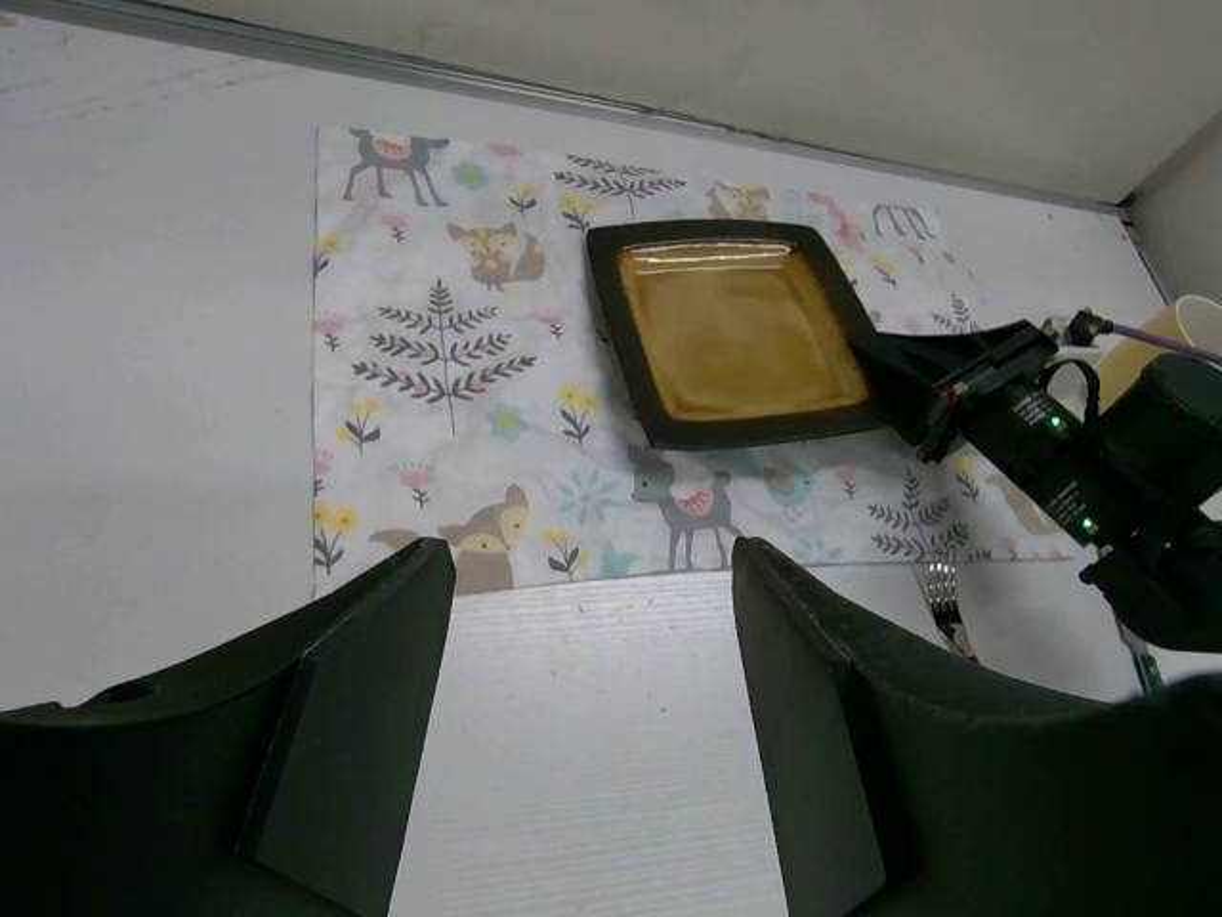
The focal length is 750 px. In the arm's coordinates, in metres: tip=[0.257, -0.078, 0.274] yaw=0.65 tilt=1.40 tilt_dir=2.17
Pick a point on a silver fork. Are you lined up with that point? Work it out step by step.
Silver fork: pixel (940, 583)
Where the gripper would land if it went straight down: (447, 749)
Gap right in the picture ~ 0.330 m
Gap up in the picture ~ 0.123 m
Picture right, in the arm's axes = (cos(yaw), sin(yaw)) = (cos(0.65), sin(0.65)) = (0.796, 0.605)
Picture up, in the arm's axes = (-sin(yaw), cos(yaw)) = (-0.605, 0.796)
Move = gap right * picture right + gap up * picture up = 0.330 * (0.796, 0.605) + 0.123 * (-0.605, 0.796) = (0.188, 0.298) m
Goal = tip + move = (0.257, -0.078) + (0.188, 0.298) = (0.445, 0.220) m
Length of the move = sqrt(0.188**2 + 0.298**2) = 0.352 m
Lined up (within 0.02 m)? 0.352 >= 0.02, so no
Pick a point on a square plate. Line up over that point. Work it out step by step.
Square plate: pixel (736, 316)
Where the gripper would land if it went straight down: (447, 749)
Gap right in the picture ~ 0.182 m
Gap up in the picture ~ 0.317 m
Picture right, in the arm's axes = (cos(yaw), sin(yaw)) = (cos(0.65), sin(0.65)) = (0.796, 0.605)
Picture up, in the arm's axes = (-sin(yaw), cos(yaw)) = (-0.605, 0.796)
Move = gap right * picture right + gap up * picture up = 0.182 * (0.796, 0.605) + 0.317 * (-0.605, 0.796) = (-0.047, 0.362) m
Goal = tip + move = (0.257, -0.078) + (-0.047, 0.362) = (0.210, 0.284) m
Length of the move = sqrt((-0.047)**2 + 0.362**2) = 0.365 m
Lined up before the move (within 0.02 m)? 0.365 >= 0.02, so no
